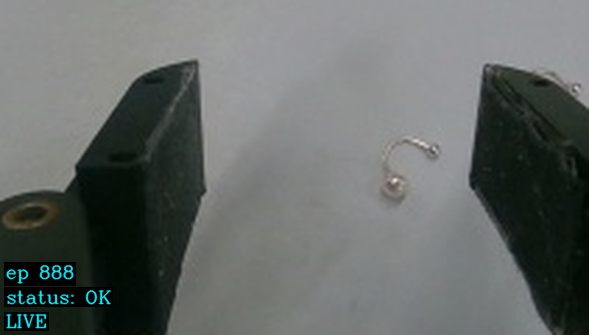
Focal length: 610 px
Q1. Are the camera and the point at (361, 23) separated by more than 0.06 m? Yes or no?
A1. yes

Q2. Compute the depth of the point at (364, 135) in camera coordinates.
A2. I'd estimate 0.138 m.

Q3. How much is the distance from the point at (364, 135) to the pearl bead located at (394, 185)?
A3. My estimate is 0.013 m.

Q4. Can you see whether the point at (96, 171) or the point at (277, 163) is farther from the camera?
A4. The farther one is the point at (277, 163).

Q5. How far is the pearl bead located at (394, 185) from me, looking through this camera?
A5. Maybe 0.136 m.

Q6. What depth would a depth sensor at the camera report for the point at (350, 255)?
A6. The point at (350, 255) sits about 0.132 m away.

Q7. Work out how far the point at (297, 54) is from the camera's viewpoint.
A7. I'd estimate 0.141 m.

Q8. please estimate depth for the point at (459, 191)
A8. That's 0.136 m.

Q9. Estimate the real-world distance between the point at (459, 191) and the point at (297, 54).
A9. 0.049 m

